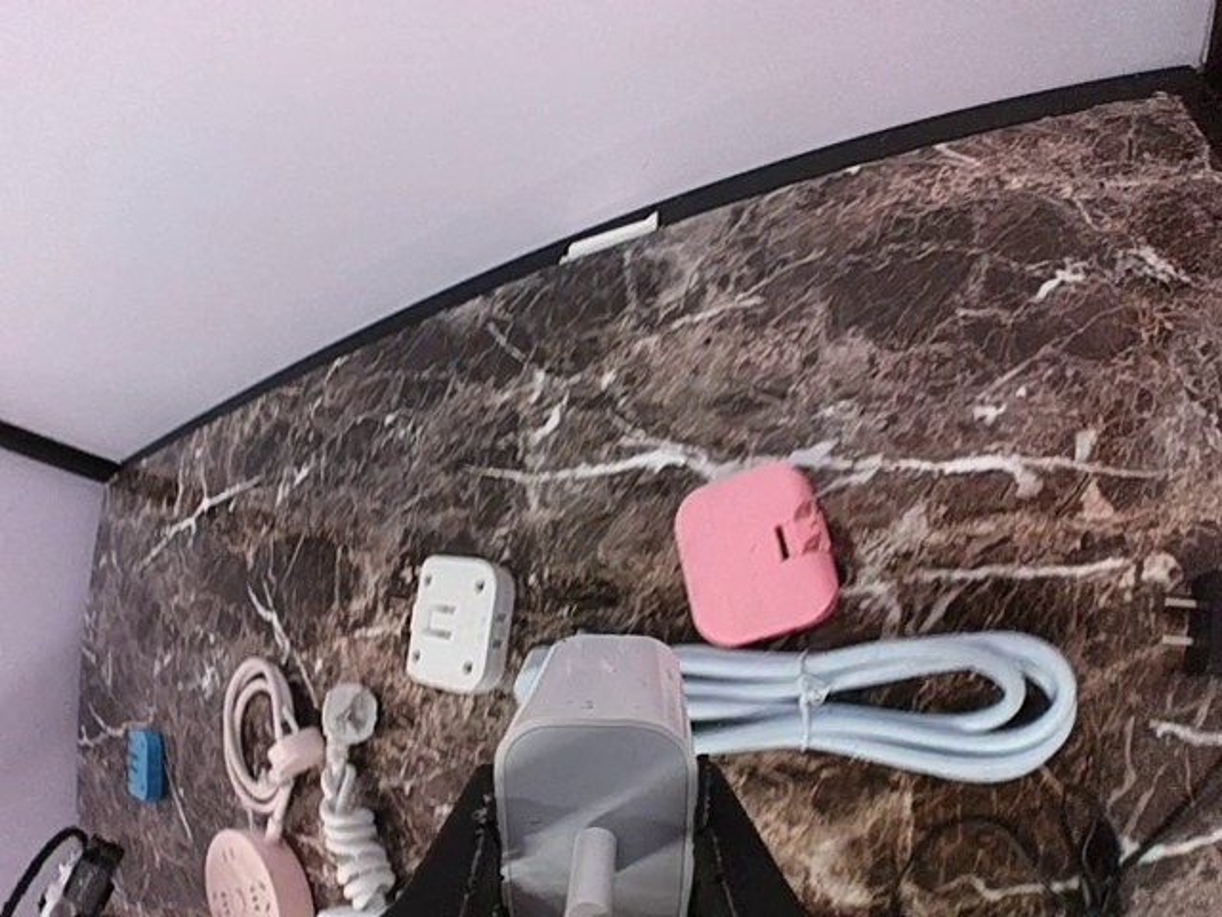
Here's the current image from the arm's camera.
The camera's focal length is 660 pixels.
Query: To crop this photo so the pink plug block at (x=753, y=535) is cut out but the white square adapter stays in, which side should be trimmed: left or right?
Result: right
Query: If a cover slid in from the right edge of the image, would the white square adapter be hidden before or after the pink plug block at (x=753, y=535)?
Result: after
